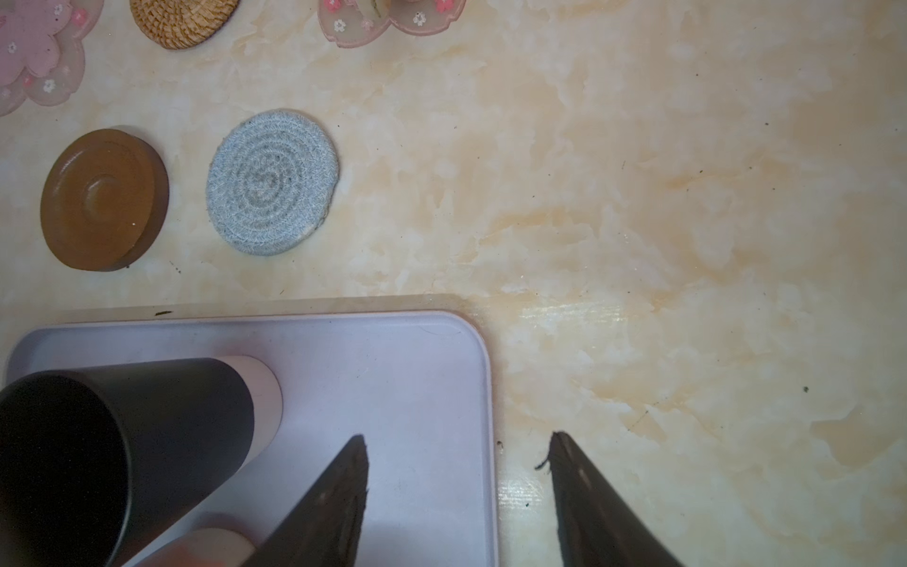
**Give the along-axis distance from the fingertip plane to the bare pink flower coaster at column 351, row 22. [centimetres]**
About 24.6 centimetres

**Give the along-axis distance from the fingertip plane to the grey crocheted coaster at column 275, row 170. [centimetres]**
About 18.8 centimetres

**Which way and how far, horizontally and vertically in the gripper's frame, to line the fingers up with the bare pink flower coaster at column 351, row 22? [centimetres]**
Left 8.1 centimetres and up 13.9 centimetres

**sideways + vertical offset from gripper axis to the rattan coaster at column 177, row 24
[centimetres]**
Left 23.3 centimetres and up 14.1 centimetres

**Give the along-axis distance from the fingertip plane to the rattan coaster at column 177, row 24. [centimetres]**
About 26.7 centimetres

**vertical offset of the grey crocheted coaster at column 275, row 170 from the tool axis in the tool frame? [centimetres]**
Up 4.3 centimetres

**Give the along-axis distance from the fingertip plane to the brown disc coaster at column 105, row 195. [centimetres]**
About 20.0 centimetres

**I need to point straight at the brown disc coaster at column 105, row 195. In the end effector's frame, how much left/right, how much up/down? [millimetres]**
Left 287 millimetres and up 22 millimetres

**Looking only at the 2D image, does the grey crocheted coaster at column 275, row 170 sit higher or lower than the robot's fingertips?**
Higher

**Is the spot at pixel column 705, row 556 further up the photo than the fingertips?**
No

